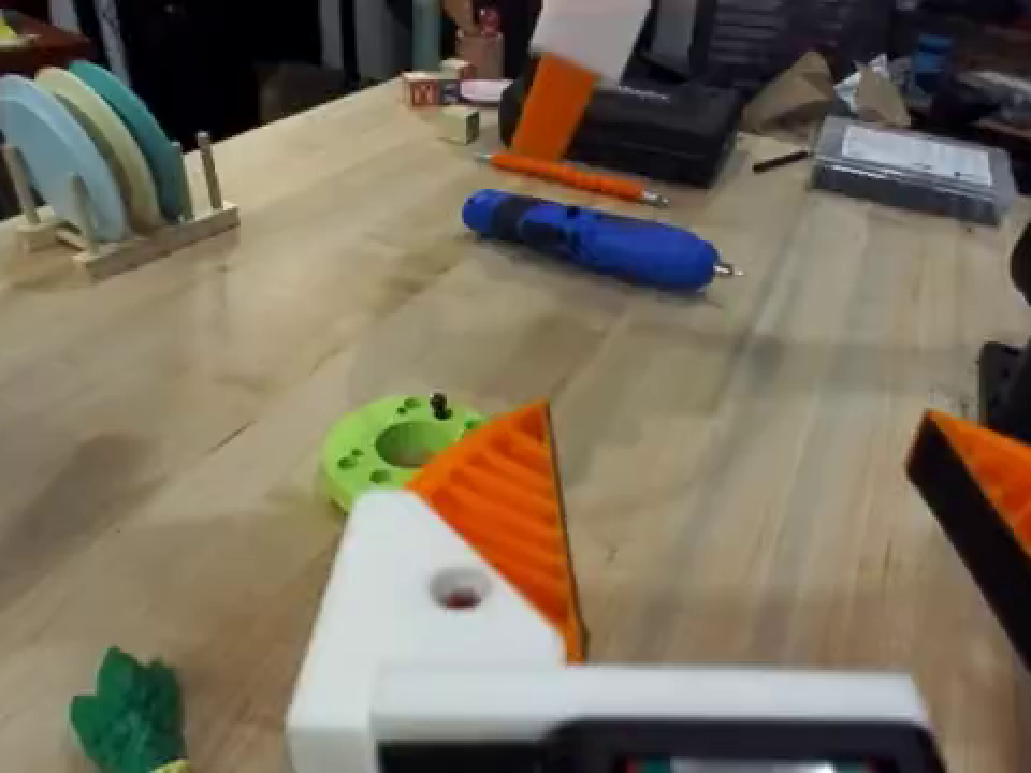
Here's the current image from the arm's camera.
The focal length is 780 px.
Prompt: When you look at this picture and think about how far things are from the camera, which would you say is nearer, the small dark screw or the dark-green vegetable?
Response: The dark-green vegetable

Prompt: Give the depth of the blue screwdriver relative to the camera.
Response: Approx. 59.3 centimeters

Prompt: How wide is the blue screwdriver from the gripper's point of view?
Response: Approx. 4.5 centimeters

